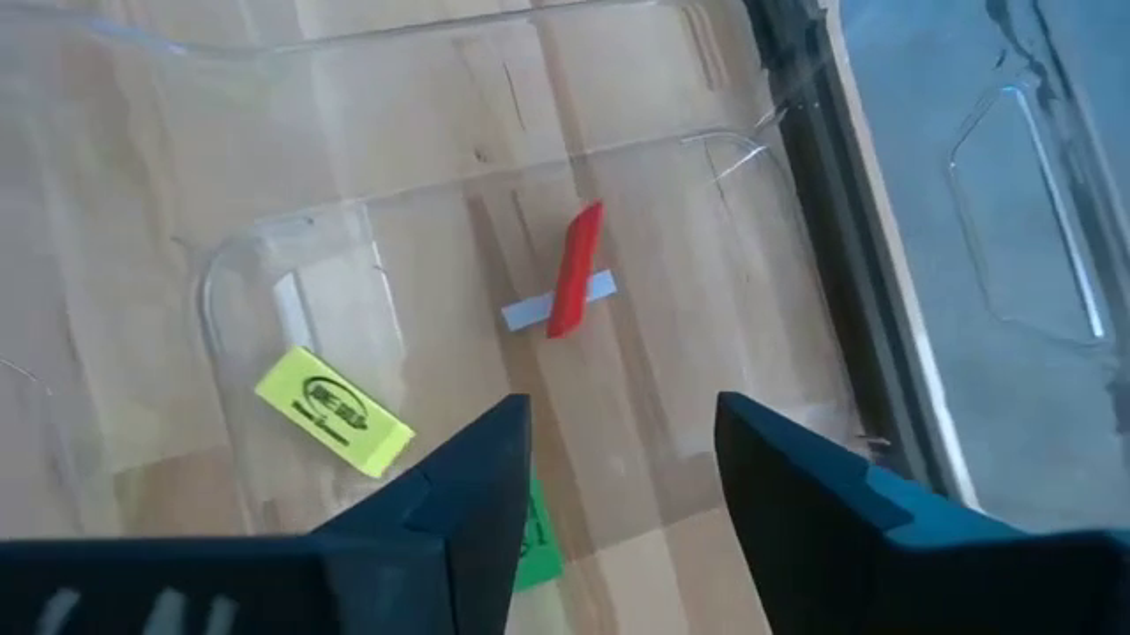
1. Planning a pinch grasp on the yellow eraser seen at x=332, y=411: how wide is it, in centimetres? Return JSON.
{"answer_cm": 2.1}
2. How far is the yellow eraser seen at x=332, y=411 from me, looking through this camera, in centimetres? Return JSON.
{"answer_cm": 19.0}
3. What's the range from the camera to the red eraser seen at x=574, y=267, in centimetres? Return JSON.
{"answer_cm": 21.9}
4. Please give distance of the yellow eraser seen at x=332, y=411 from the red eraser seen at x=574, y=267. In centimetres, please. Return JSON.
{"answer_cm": 10.0}
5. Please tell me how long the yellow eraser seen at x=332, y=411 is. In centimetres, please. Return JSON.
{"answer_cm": 5.1}
